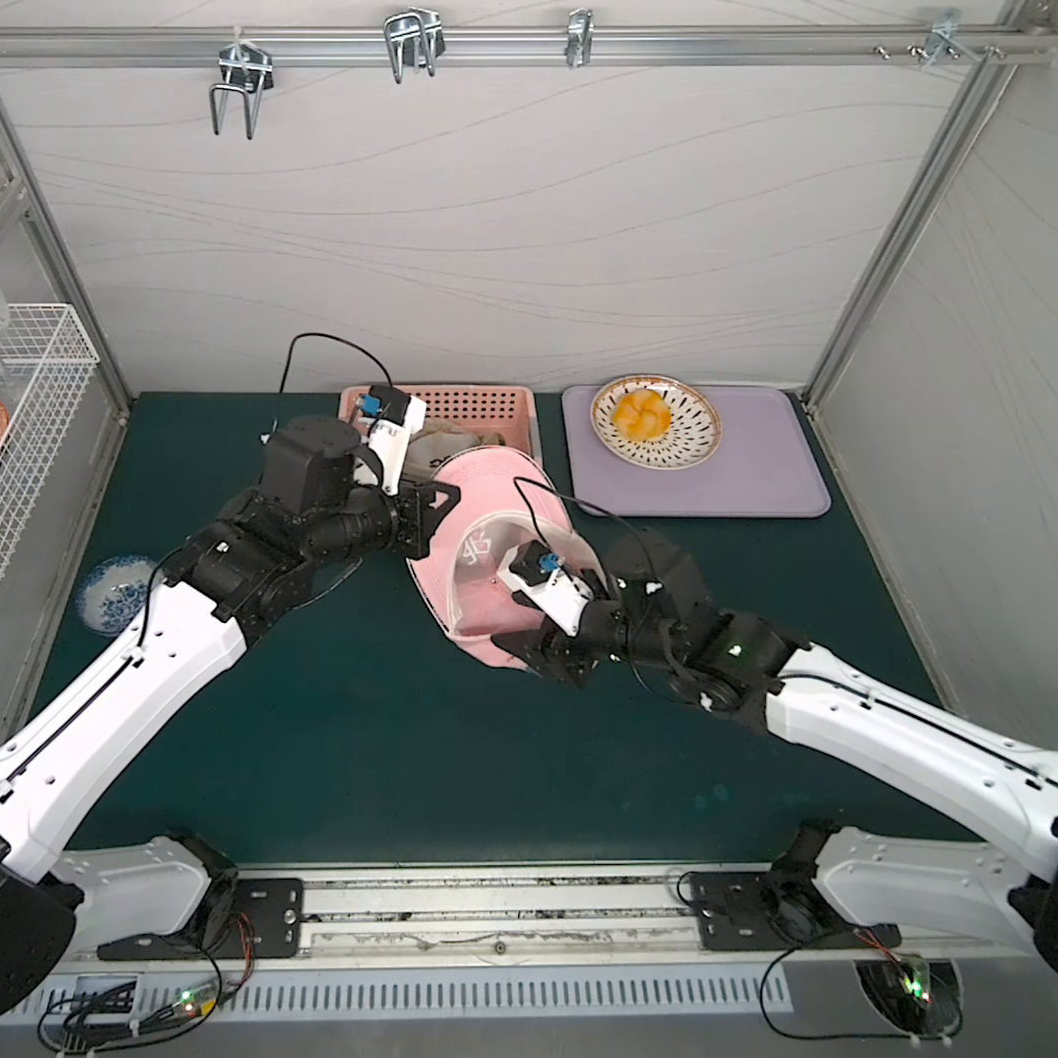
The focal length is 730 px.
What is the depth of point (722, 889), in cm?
76.7
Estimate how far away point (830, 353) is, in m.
1.191
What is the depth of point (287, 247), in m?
1.056
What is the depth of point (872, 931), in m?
0.743
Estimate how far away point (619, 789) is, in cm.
83.6
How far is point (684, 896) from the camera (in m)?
0.762
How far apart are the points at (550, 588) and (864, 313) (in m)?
0.794
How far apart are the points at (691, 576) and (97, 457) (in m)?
0.985
